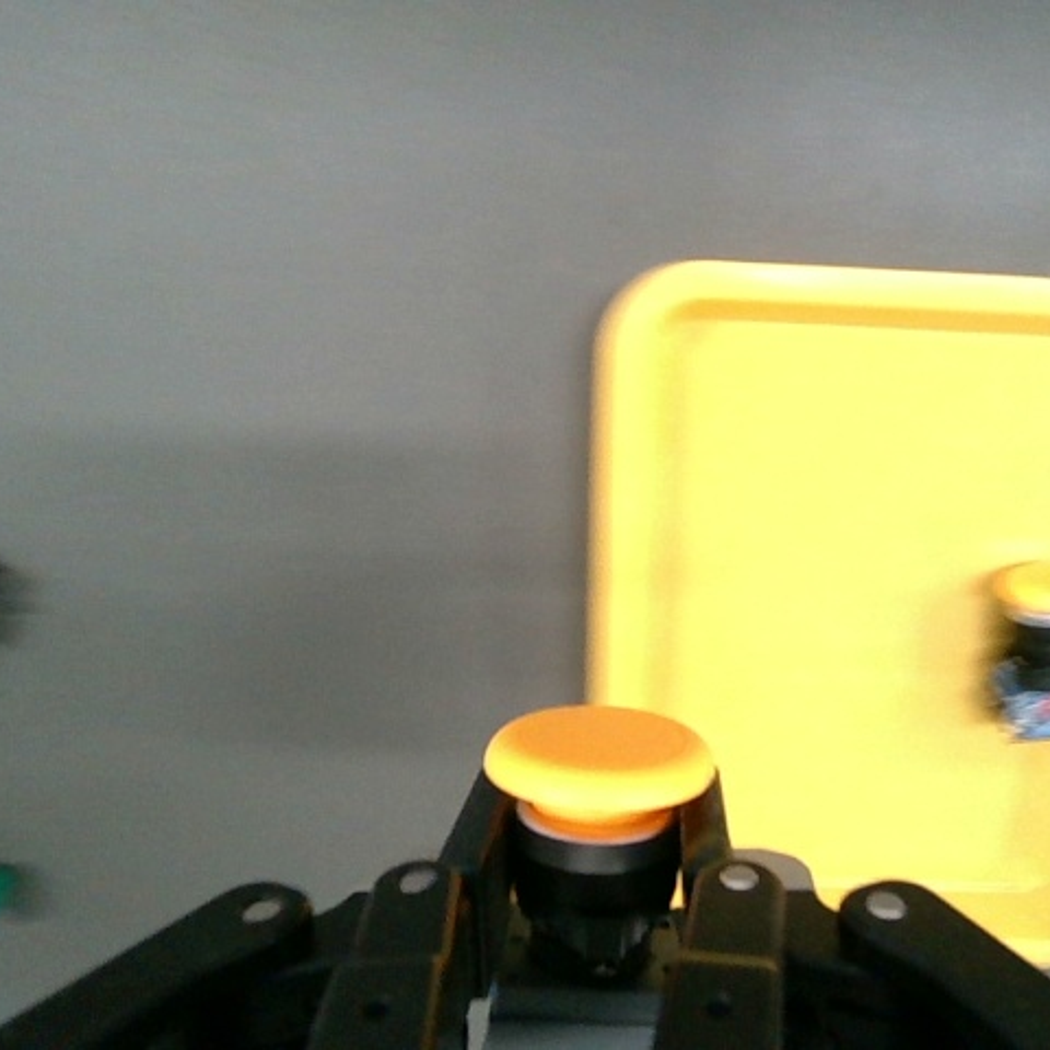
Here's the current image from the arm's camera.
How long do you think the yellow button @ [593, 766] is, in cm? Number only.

3.8

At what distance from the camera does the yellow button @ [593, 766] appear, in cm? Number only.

13.7

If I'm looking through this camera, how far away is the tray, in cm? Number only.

37.3

